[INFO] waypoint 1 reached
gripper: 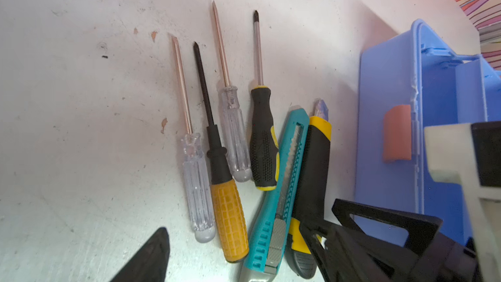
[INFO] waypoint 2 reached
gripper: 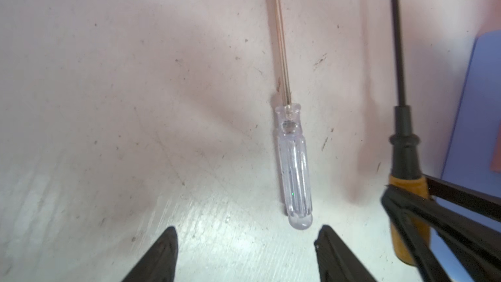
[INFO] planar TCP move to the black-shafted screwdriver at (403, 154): Right 9.8 centimetres, up 0.7 centimetres.
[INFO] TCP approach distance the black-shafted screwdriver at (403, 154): 4.9 centimetres.
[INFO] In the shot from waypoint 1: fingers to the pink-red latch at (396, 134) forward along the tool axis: 11.5 centimetres.
